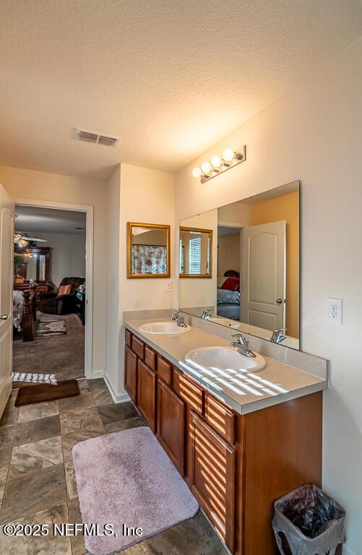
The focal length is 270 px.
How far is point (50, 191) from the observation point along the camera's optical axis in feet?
10.2

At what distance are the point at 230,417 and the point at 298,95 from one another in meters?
1.79

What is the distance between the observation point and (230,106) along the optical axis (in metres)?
1.81

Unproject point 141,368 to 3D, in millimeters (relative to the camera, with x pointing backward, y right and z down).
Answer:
(-2299, -340, 775)

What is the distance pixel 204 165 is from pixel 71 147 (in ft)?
3.95

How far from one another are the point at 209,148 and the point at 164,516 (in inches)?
106

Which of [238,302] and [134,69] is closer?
[134,69]

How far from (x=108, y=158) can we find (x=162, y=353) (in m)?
1.96

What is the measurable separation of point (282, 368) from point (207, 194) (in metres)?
1.62

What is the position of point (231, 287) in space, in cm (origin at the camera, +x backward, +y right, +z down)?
(-219, 41, 9)

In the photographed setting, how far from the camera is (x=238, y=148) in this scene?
80.5 inches

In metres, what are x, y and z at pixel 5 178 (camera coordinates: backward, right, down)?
(-2.90, -1.89, -1.06)

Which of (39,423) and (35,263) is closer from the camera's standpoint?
(39,423)

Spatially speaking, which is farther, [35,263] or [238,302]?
[35,263]

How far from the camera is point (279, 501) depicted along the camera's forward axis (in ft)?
3.99

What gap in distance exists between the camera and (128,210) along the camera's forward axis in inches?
110

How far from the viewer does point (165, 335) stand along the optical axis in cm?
223

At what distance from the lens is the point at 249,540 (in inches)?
45.5

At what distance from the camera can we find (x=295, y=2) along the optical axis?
1105 millimetres

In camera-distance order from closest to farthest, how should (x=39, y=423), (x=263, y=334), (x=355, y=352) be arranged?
(x=355, y=352) < (x=263, y=334) < (x=39, y=423)

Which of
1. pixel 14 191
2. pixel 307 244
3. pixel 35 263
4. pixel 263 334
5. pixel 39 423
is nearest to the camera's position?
pixel 307 244

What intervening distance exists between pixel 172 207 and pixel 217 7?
6.38 feet

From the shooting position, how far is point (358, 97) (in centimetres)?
125
